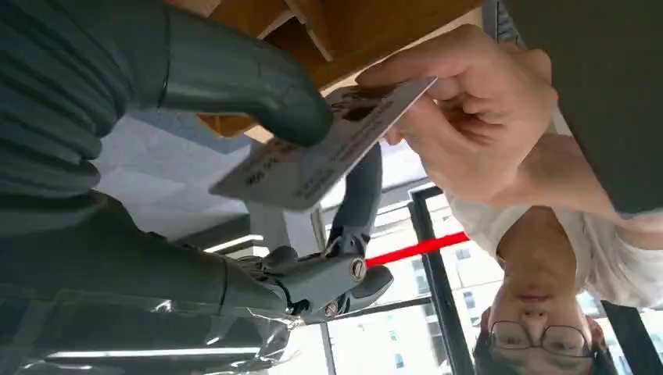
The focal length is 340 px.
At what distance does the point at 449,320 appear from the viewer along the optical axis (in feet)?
10.188

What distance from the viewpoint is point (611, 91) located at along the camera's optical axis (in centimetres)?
18.4

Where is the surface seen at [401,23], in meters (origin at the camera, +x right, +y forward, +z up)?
(0.038, 0.185, 0.092)

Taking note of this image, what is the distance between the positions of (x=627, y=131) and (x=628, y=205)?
0.039 meters

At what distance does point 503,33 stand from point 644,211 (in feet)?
0.980

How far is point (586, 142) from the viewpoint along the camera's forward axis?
19.4 centimetres

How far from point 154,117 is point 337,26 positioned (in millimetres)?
1685

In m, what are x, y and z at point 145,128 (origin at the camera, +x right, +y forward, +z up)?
(-0.944, 1.699, 0.312)

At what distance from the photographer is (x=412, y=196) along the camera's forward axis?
351.7 cm

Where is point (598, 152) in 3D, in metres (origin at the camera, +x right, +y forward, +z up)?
(0.150, 0.188, 0.021)

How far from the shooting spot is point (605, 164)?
184 mm

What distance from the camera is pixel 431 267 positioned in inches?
129.29

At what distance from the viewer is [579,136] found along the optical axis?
0.198 metres

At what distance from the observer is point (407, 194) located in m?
3.445

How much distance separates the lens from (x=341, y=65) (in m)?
0.200
